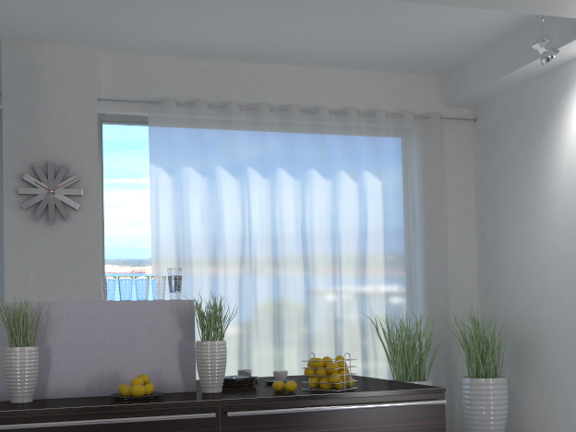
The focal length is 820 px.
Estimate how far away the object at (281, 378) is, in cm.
435.7
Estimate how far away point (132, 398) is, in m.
3.67
